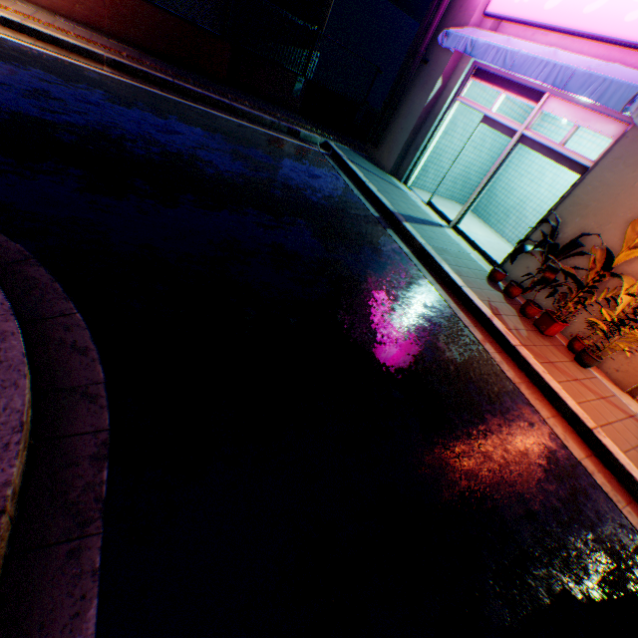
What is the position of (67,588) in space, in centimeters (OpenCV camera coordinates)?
(-119, 127, 150)

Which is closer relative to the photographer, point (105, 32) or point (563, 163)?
point (563, 163)

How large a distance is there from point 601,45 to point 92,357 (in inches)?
371

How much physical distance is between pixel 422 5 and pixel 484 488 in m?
39.6

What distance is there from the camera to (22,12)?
268 inches

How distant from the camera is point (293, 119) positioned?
1027 centimetres

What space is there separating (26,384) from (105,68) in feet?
27.4

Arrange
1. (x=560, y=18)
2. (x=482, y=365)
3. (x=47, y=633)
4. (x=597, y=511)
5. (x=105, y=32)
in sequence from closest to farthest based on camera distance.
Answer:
(x=47, y=633), (x=597, y=511), (x=482, y=365), (x=560, y=18), (x=105, y=32)

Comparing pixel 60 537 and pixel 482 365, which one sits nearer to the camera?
pixel 60 537

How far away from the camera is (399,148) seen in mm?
9586

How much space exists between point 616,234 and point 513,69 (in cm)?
370

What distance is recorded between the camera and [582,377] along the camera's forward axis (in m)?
5.07

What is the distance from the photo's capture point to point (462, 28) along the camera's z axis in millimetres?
7875

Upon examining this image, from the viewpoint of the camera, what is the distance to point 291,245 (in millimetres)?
4746

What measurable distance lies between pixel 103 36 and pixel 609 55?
11.2 meters

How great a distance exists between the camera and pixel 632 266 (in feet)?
17.2

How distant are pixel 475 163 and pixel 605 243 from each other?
239 inches

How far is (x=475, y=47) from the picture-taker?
22.6 ft

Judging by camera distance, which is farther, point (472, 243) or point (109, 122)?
point (472, 243)

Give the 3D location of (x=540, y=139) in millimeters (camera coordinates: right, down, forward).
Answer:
(4598, -3730, 6613)

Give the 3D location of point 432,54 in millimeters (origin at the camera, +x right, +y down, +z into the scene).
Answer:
(3067, -7176, 8648)

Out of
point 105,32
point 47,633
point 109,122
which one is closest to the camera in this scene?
point 47,633

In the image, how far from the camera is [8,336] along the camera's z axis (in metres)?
2.01
